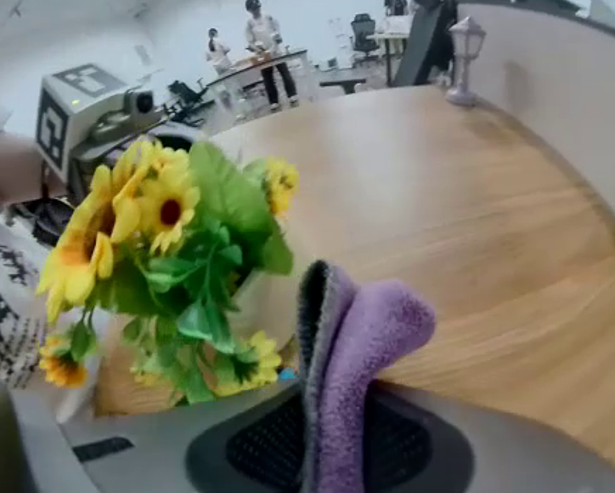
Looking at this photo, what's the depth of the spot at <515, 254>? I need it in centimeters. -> About 15.5 cm.
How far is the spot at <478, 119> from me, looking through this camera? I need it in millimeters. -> About 319 mm.
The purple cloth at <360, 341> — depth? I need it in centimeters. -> About 7.8 cm.
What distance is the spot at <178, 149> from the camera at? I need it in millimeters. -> About 181 mm.
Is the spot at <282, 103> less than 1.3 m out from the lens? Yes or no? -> No.
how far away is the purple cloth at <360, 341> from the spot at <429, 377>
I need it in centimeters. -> About 10.0 cm.
